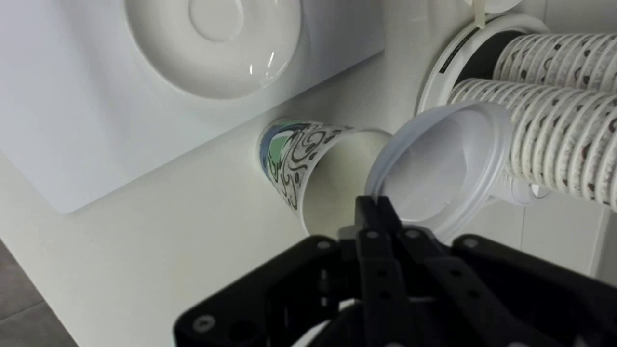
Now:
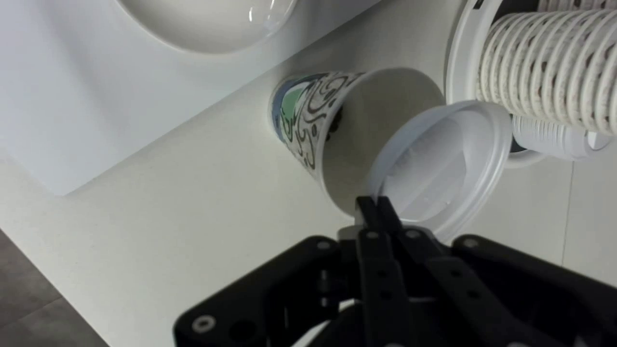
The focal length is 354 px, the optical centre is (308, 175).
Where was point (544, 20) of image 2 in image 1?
[496, 87]
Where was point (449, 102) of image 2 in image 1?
hidden
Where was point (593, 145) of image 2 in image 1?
[536, 194]
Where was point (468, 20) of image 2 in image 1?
[434, 81]
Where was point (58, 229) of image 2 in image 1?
[57, 245]
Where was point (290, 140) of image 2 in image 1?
[276, 181]
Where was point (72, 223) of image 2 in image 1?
[71, 240]
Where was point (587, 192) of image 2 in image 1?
[538, 233]
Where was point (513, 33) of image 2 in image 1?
[470, 95]
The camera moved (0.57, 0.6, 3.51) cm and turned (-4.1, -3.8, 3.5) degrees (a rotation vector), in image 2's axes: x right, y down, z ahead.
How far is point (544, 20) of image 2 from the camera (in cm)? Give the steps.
Same point in image 1: (496, 87)
Lens distortion: small
Without the rotation = (496, 87) rotated by (4.1, 3.8, -3.5) degrees = (525, 43)
Parallax in y = 43 − 20 = 23 px
Pixels from centre = 43 − 175 = -132 px
Depth = (focal length × move down − pixels from centre × move ahead) ÷ parallax = (354 × 0.6 − (-132) × 3.51) ÷ 23 = (212.4 − (-463.32)) ÷ 23 = 675.72 ÷ 23 = 29.4 cm
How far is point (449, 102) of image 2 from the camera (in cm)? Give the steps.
Same point in image 1: hidden, so can't triangulate
Depth by eye ≈ 34.2 cm
